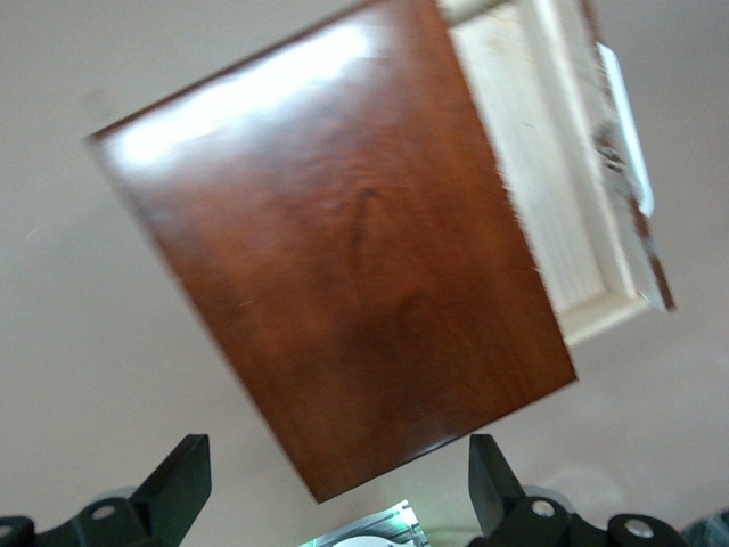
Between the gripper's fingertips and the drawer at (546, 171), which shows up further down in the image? In the image, the gripper's fingertips appear further down.
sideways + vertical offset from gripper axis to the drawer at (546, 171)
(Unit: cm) You'd move 18.0 centimetres right and 14.1 centimetres up.
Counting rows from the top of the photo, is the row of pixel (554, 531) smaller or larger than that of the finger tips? The row number is larger for pixel (554, 531).
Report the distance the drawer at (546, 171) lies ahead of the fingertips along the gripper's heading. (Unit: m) Looks like 0.271 metres.
